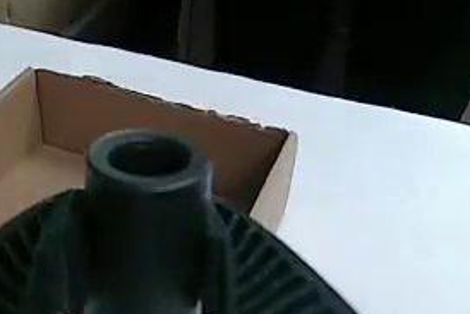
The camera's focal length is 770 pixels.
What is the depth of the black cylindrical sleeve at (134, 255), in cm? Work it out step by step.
Real size ≈ 2.0 cm
Edge pixels: (89, 254), (209, 257)
Size in pixels = √((209 - 89)² + (257 - 254)²) = 120 px
Distance = focal length · real size / size in pixels = 770 · 2.0 / 120 = 12.8 cm
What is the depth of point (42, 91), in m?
0.427
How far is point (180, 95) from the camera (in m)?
0.499
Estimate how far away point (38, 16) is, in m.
1.333
